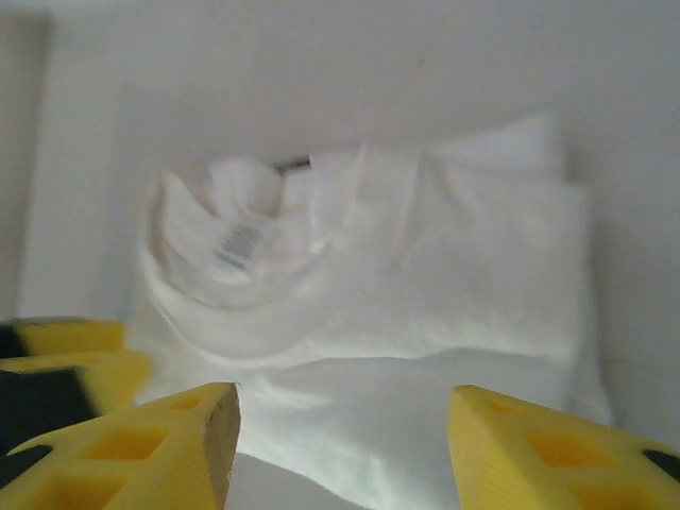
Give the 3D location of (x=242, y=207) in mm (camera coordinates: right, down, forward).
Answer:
(-50, -25, 220)

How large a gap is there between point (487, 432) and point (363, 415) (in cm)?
10.1

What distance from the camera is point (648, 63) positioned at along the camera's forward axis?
14.9 centimetres

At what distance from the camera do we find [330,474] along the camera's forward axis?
17.7 cm

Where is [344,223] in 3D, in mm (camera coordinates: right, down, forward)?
(3, -13, 178)

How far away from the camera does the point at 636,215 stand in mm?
148

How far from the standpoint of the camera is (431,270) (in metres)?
0.154

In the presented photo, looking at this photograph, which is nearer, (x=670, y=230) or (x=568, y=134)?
(x=670, y=230)

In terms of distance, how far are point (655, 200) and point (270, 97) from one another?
0.216 m

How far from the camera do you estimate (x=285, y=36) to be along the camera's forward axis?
266mm

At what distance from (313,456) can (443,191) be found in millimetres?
124

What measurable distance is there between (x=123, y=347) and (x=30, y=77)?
1.645 ft

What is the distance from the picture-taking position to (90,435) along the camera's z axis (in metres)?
0.068

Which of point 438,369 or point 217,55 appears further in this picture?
point 217,55

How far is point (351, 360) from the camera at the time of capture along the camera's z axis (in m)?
0.170

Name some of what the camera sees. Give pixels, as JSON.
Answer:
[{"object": "printed tag", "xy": [239, 243]}]

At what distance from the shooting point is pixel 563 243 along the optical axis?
134mm

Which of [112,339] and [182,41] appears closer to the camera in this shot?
[112,339]
